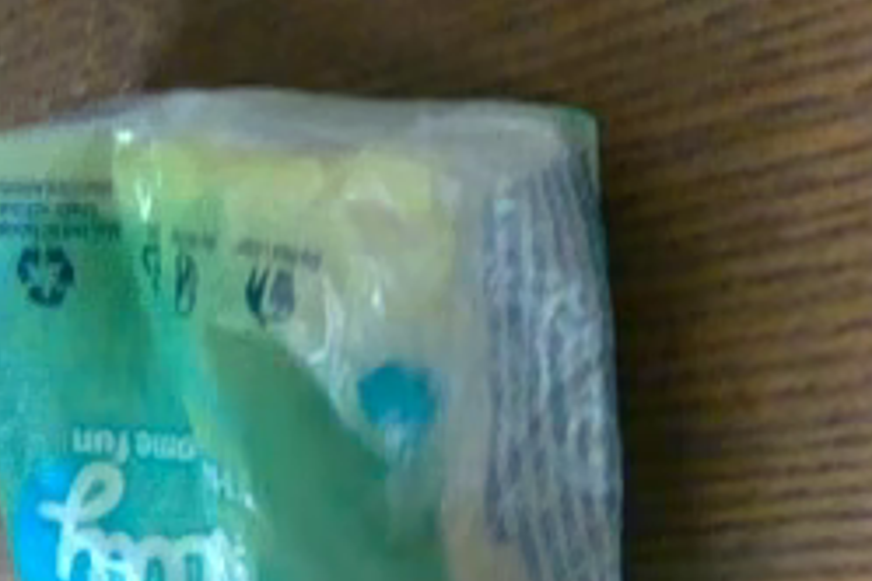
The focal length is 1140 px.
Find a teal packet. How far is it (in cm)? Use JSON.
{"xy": [274, 278], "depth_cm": 7.7}
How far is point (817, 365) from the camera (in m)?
0.094
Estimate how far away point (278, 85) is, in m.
0.106
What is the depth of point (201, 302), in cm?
8.0
